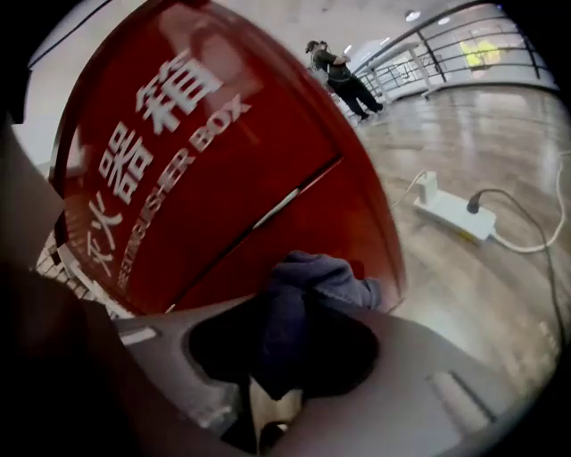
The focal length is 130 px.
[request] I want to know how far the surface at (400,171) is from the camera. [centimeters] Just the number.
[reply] 48.0
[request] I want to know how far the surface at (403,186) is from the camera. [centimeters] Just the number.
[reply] 42.4
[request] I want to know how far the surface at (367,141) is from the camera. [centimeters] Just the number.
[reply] 96.3
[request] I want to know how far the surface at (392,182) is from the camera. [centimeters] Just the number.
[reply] 47.8
